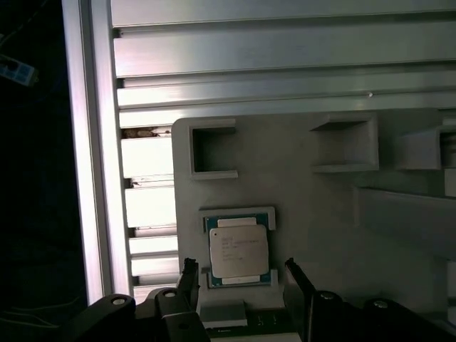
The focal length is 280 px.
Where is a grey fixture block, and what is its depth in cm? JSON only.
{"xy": [347, 142], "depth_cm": 21.6}
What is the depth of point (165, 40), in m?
0.222
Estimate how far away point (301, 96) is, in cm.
22.7
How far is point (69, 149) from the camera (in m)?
1.035
